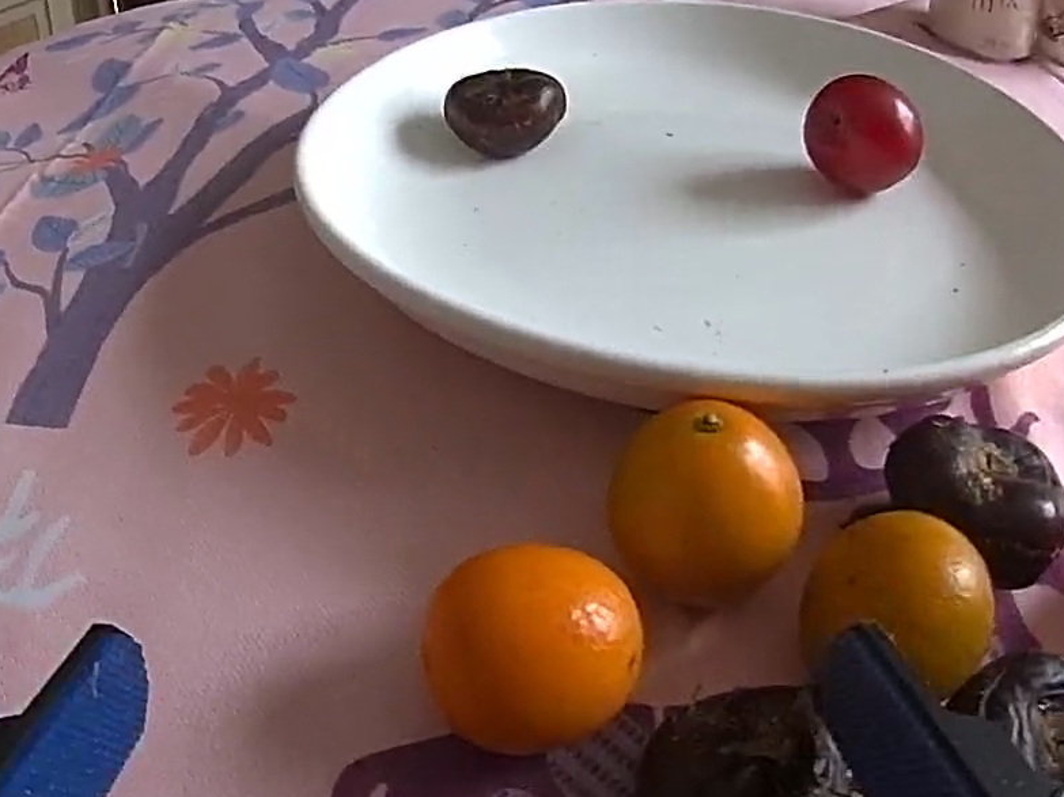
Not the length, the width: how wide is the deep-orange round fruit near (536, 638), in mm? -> 36 mm
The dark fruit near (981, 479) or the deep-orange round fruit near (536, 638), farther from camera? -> the dark fruit
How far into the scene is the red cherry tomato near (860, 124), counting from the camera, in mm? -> 239 mm
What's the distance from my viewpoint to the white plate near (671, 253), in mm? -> 238 mm
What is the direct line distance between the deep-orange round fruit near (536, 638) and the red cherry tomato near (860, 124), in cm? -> 20.4 cm
